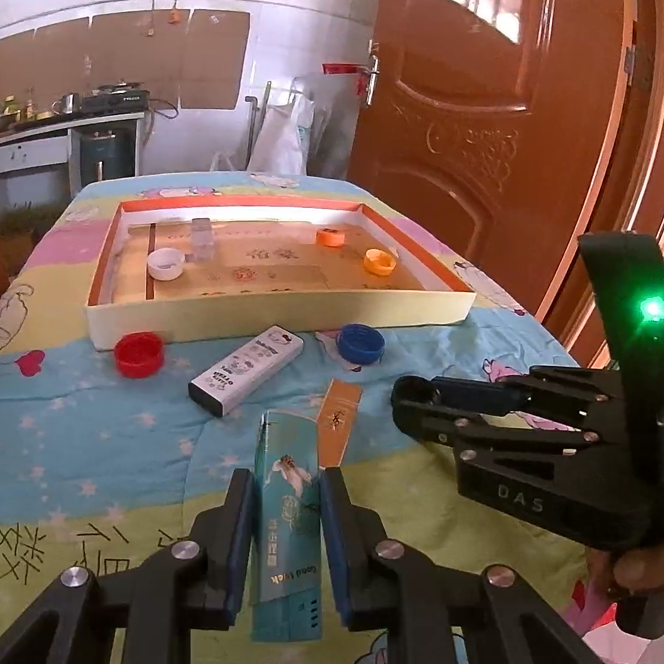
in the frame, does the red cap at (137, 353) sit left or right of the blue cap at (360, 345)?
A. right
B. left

B

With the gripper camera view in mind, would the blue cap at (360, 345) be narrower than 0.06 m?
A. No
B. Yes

B

